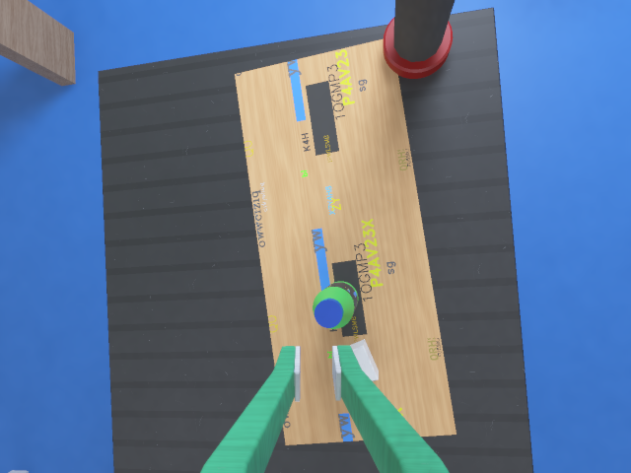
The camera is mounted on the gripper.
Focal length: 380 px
> depth of point 265,447
Give it in centimeters. Roughly is fine. Don't use digits.
Ten centimetres
> What is the depth value of the bottle @ 335,304? Give it in centimeters. Roughly is fine. Don't use digits.
Forty-one centimetres
> So how far away from us is point 602,466 in this picture? Give it in centimeters. Roughly is fine. Don't use digits.
One hundred fourteen centimetres
> What distance is point 78,255 from the camera at? Give it in centimeters. Roughly is fine. Don't use digits.
One hundred forty-seven centimetres
> Is point 487,240 out past 100 centimetres from the camera? Return a boolean.
False
> Quick one: depth of point 435,303? Give it in centimeters. Roughly is fine. Don't use digits.
Fifty-one centimetres
